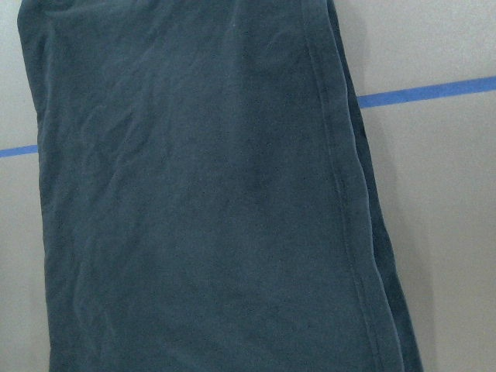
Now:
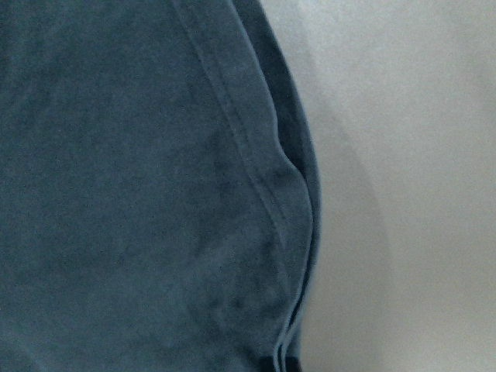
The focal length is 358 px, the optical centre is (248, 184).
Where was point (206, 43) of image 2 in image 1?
[370, 314]
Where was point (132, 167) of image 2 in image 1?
[312, 362]
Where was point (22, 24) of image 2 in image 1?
[271, 265]
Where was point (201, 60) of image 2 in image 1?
[365, 322]
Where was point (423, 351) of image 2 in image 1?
out of view
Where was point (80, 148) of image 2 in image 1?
[286, 339]
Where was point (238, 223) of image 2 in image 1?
out of view
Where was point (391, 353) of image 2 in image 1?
out of view
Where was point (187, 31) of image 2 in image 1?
[361, 302]
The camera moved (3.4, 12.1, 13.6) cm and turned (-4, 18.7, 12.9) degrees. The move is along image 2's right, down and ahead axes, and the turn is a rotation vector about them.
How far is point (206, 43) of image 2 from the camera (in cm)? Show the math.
Same point in image 1: (370, 314)
Lens distortion: small
Without the rotation = (370, 314) rotated by (4, -18.7, -12.9) degrees = (269, 264)
Shift in y = 264 − 43 = 221 px
Pixels from centre = 264 − 184 = 80 px
Depth = (focal length × move down − pixels from centre × move ahead) / shift = (358 × 12.1 − 80 × 13.6) / 221 = (4331.8 − 1088) / 221 = 3243.8 / 221 = 14.7 cm
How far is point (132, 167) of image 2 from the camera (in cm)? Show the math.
Same point in image 1: (312, 362)
Lens distortion: small
Without the rotation = (312, 362) rotated by (4, -18.7, -12.9) degrees = (229, 324)
Shift in y = 324 − 167 = 157 px
Pixels from centre = 324 − 184 = 140 px
Depth = (focal length × move down − pixels from centre × move ahead) / shift = (358 × 12.1 − 140 × 13.6) / 157 = (4331.8 − 1904) / 157 = 2427.8 / 157 = 15.5 cm
